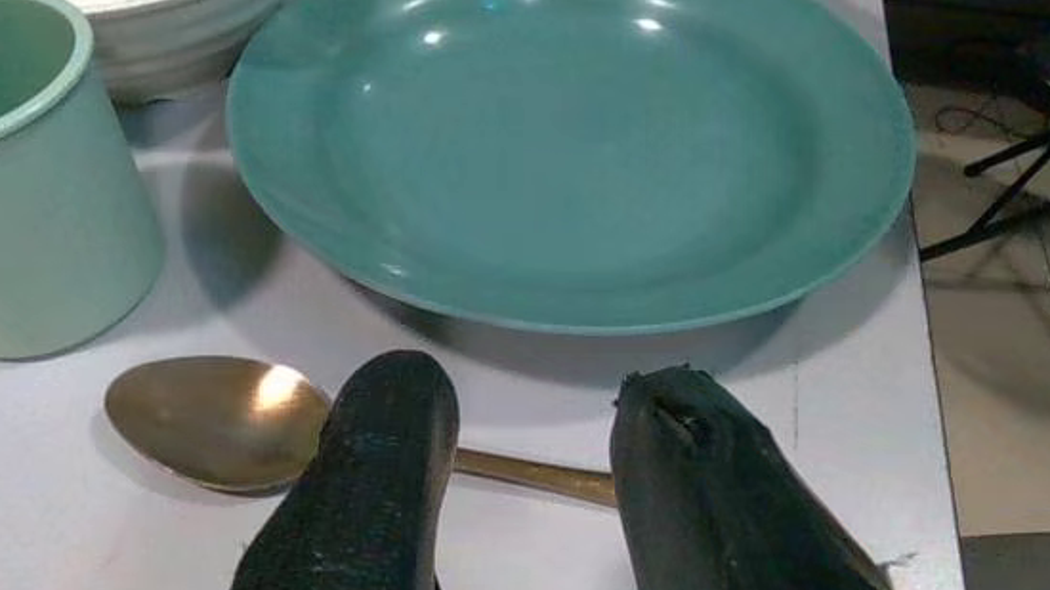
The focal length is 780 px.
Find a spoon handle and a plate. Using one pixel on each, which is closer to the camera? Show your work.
Spoon handle: pixel (573, 482), depth ≈ 21.1 cm
Plate: pixel (579, 132), depth ≈ 29.7 cm
Depths: 21.1 < 29.7
Closer: spoon handle
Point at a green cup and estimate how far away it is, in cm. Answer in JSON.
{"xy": [0, 205], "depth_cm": 19.9}
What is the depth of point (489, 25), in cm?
33.4
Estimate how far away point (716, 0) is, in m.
0.322
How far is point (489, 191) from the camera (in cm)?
27.8
